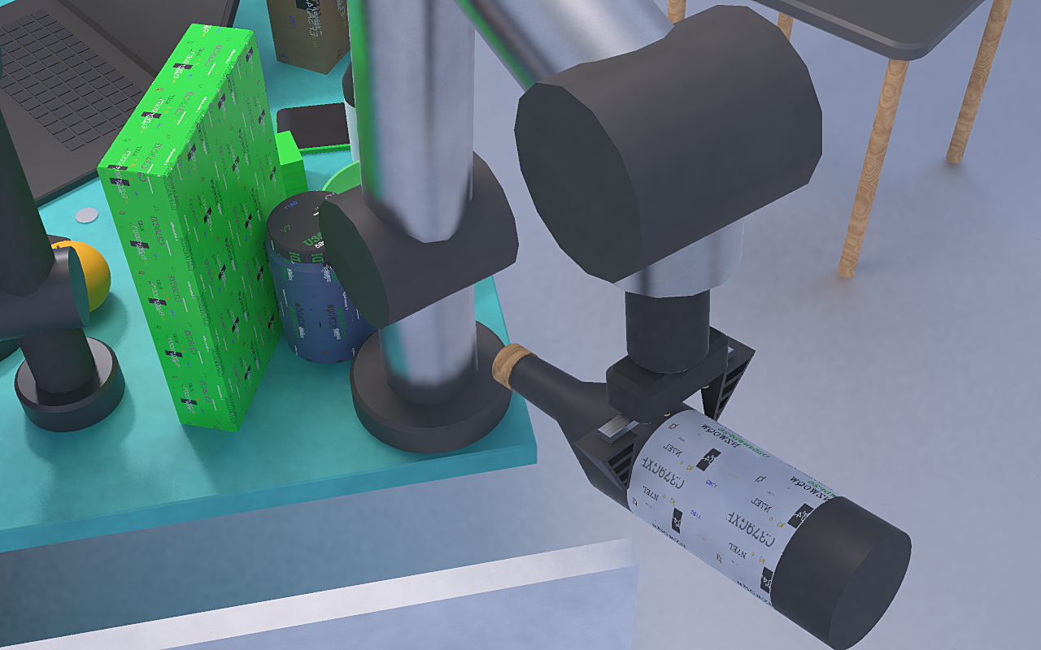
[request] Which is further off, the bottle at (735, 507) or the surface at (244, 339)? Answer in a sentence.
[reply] I think the surface at (244, 339).
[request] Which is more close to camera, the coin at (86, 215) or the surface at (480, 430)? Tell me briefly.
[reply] Closer: the surface at (480, 430)
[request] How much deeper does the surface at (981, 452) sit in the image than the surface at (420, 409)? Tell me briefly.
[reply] Looks like 787 mm.
